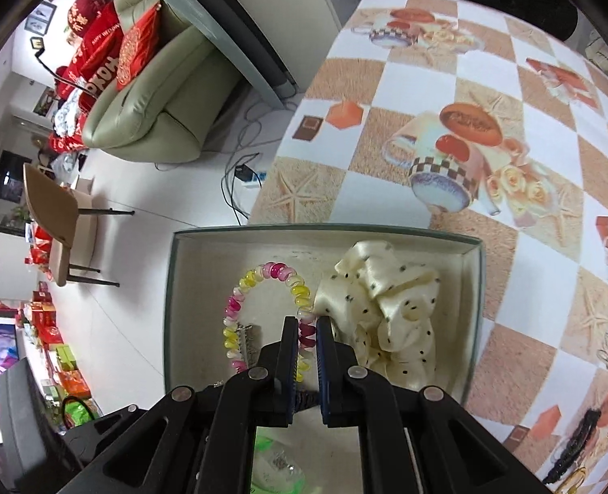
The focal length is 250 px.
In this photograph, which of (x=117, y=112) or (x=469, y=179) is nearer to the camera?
(x=469, y=179)

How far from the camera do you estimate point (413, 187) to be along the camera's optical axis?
0.156m

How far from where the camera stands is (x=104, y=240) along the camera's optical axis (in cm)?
136.6

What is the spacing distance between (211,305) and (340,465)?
0.547 feet

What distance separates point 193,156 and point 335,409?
991 millimetres

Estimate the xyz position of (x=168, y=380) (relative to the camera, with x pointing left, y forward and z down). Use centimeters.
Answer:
(11.5, 16.4, 11.0)

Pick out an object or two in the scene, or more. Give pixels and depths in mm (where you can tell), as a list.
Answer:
- spiral hair tie (271, 274)
- box (473, 310): 103 mm
- checkered cloth (433, 67): 161 mm
- scrunchie (388, 310): 100 mm

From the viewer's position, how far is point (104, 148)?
855 millimetres

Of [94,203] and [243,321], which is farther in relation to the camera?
[94,203]

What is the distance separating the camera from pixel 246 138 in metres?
0.972

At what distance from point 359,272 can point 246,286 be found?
0.069 m

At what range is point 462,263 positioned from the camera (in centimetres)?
13.0

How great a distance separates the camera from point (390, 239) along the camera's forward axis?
13.2cm

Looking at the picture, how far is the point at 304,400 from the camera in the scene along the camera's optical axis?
0.458 ft

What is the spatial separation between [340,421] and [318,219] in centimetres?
13.6

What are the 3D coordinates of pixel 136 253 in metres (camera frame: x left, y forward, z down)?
(0.927, 1.157, 0.024)

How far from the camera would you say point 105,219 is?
141.0 cm

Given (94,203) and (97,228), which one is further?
(94,203)
